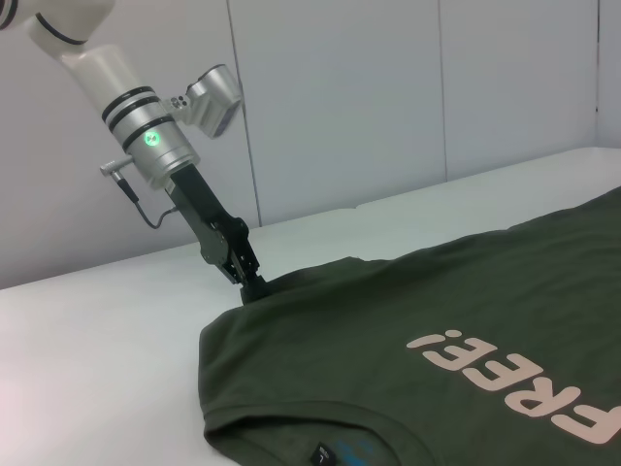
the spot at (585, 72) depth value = 1.233 meters.
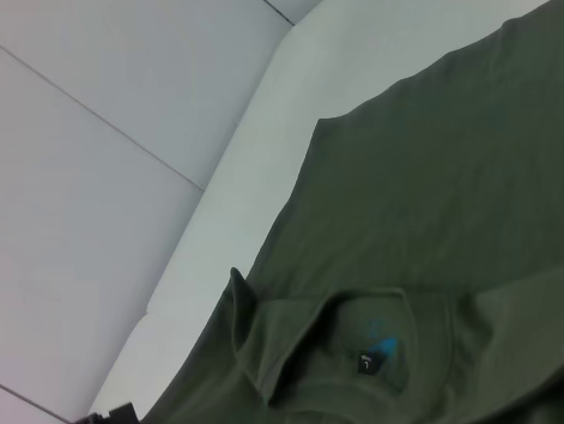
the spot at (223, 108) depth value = 1.195 meters.
